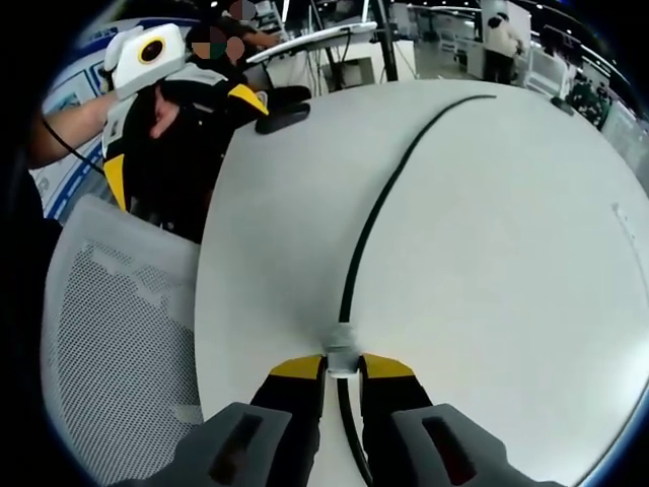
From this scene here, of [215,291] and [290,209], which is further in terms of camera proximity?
[290,209]

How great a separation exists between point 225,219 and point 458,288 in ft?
0.772

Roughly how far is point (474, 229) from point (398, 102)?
0.876 feet

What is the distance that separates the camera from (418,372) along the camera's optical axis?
10.8 centimetres

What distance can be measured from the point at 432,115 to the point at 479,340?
0.298 m

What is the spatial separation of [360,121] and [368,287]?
24.4 centimetres

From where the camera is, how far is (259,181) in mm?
240

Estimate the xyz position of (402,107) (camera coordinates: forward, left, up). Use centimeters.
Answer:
(27.2, -10.7, 23.0)

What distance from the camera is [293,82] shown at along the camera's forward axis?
46.35 inches

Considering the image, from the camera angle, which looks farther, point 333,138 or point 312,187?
point 333,138

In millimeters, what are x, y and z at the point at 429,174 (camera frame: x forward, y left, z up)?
(185, -93, 76)

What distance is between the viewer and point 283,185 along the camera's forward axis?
8.77 inches

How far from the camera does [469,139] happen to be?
0.204 meters

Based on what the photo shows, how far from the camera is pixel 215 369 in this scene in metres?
0.135

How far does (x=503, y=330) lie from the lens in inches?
4.09

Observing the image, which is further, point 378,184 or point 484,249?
point 378,184

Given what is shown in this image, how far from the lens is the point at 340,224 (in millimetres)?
177

